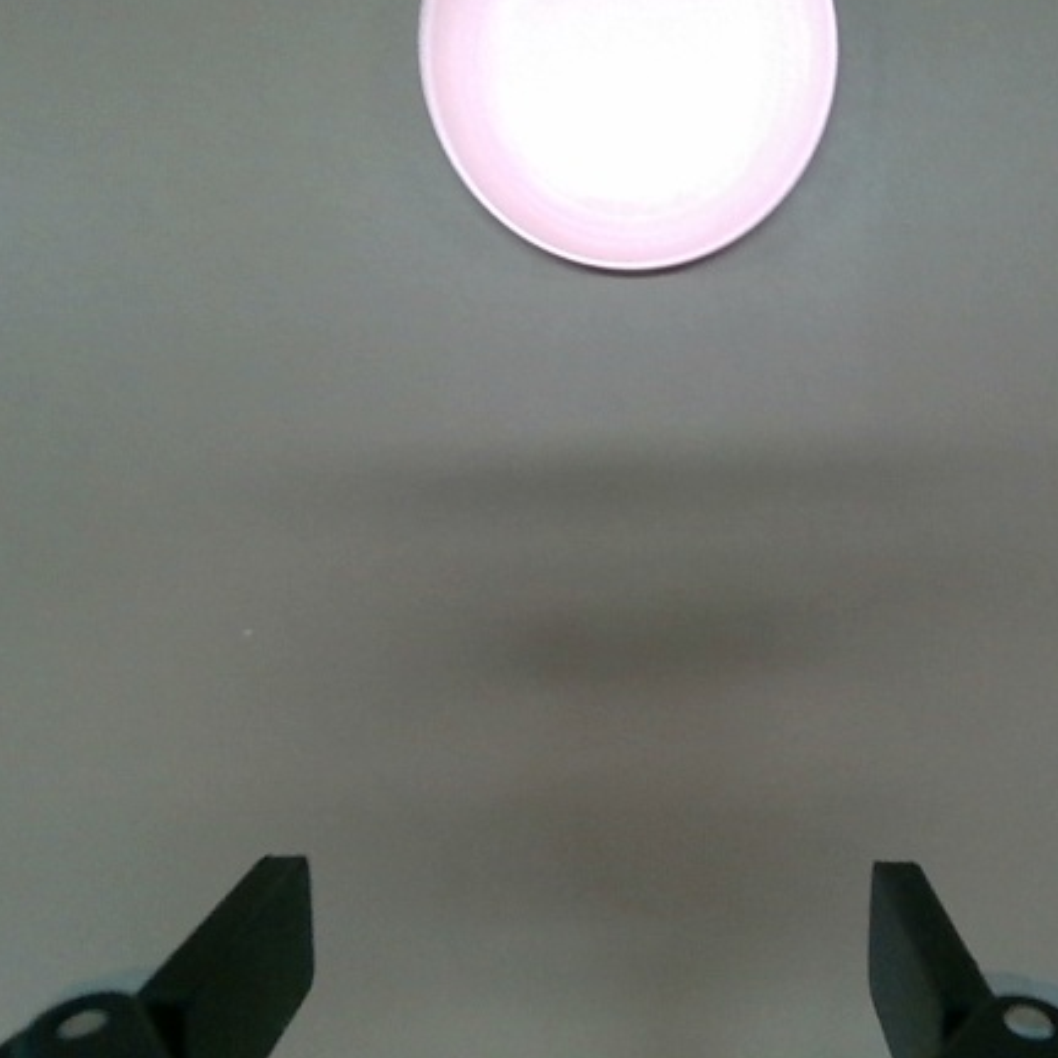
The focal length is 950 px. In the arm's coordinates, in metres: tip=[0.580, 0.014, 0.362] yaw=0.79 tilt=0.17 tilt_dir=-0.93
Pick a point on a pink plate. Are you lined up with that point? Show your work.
Pink plate: at (633, 74)
Where the gripper would land: (652, 463)
Offset right in the picture ≈ -0.007 m
Offset up in the picture ≈ 0.194 m
Picture right, in the arm's axes = (cos(yaw), sin(yaw)) = (cos(0.79), sin(0.79)) = (0.704, 0.710)
Picture up, in the arm's axes = (-sin(yaw), cos(yaw)) = (-0.710, 0.704)
Move = offset right · picture right + offset up · picture up = -0.007 · (0.704, 0.710) + 0.194 · (-0.710, 0.704) = (-0.143, 0.132) m
New position = tip + move = (0.580, 0.014) + (-0.143, 0.132) = (0.437, 0.146) m
Length of the move = √((-0.143)² + 0.132²) = 0.195 m
Lined up (within 0.02 m)? 0.195 ≥ 0.02, so no
